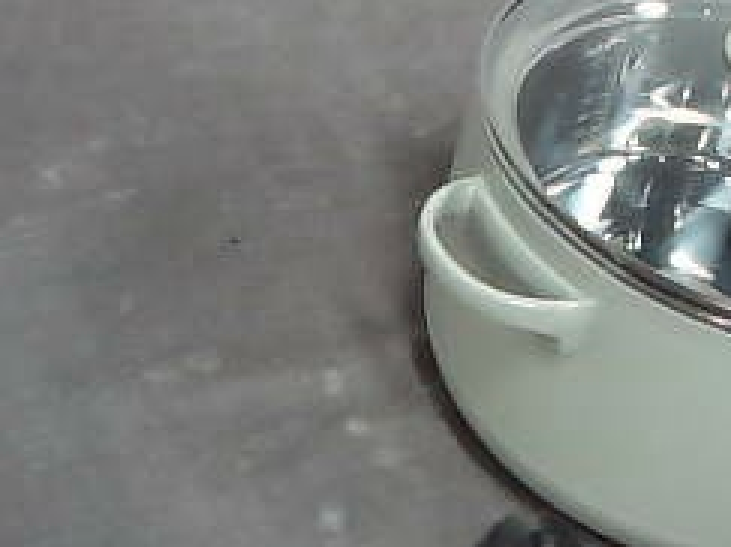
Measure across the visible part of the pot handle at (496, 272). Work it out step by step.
Physical size ≈ 7.0 cm
Endpoints: (431, 200), (568, 351)
Size in pixels = √((568 - 431)² + (351 - 200)²) = 204 px
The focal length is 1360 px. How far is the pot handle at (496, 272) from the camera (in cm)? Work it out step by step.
Depth = focal length · physical size / size in pixels = 1360 · 7.0 / 204 = 46.7 cm
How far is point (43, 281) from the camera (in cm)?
56.8
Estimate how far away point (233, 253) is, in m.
0.601
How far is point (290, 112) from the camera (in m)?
0.686
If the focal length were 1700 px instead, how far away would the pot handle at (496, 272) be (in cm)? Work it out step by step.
Depth = focal length · physical size / size in pixels = 1700 · 7.0 / 204 = 58.3 cm
